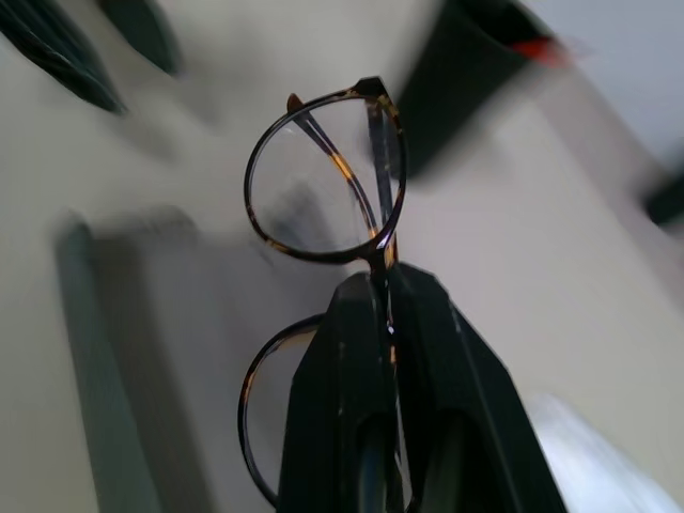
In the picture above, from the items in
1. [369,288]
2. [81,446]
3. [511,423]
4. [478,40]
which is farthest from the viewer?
[478,40]

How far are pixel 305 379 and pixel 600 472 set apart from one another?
0.229m

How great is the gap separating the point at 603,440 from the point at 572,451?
0.042m

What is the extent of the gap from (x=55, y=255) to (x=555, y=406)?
0.886 feet

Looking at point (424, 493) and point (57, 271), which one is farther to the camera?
point (57, 271)

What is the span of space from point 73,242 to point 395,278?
162mm

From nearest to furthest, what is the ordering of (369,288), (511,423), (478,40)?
(511,423) → (369,288) → (478,40)

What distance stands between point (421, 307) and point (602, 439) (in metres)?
0.247

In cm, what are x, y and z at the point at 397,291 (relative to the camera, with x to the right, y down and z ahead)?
(1.1, 0.7, 8.2)

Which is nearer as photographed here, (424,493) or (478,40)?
(424,493)

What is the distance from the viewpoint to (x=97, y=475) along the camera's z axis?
0.470 feet

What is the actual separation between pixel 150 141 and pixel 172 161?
0.017 meters

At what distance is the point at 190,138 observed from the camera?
9.34 inches

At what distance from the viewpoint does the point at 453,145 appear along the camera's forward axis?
0.257 m

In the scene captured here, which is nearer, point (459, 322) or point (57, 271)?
point (459, 322)

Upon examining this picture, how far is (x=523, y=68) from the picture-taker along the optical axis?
21.7cm

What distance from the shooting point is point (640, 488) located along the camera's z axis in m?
0.223

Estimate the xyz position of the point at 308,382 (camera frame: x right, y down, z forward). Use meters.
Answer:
(-0.004, 0.019, 0.065)

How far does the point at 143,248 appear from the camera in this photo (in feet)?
0.637

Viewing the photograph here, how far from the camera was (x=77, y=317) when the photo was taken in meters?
0.168

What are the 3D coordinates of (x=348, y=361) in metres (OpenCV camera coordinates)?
(0.002, 0.016, 0.065)

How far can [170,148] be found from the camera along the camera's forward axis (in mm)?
230

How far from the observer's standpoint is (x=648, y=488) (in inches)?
8.89
